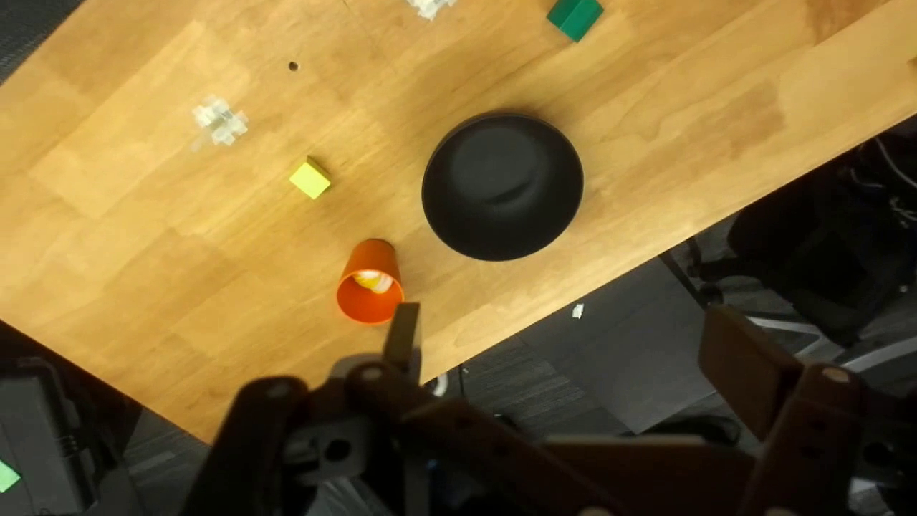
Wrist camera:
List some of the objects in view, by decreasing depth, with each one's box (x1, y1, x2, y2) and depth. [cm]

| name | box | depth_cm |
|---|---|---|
| black office chair | [687, 136, 917, 347] | 125.3 |
| orange cup | [337, 239, 404, 325] | 62.6 |
| black bowl | [422, 113, 584, 261] | 61.0 |
| yellow cube | [289, 157, 330, 199] | 56.6 |

